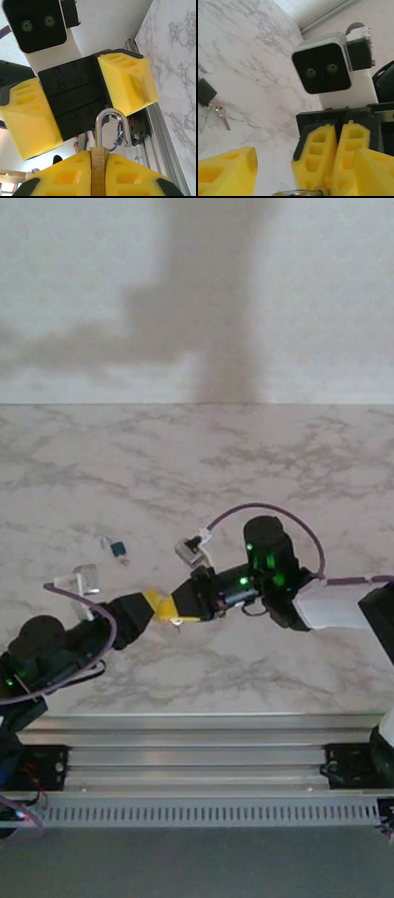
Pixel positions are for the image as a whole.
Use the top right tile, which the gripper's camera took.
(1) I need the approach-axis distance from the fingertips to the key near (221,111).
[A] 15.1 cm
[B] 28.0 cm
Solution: [A]
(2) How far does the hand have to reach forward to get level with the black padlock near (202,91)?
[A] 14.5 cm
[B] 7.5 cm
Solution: [A]
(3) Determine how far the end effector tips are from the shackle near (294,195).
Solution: 1.8 cm.
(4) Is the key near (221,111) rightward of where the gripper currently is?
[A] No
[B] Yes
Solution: [A]
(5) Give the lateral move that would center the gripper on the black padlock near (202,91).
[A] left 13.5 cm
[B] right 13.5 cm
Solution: [A]
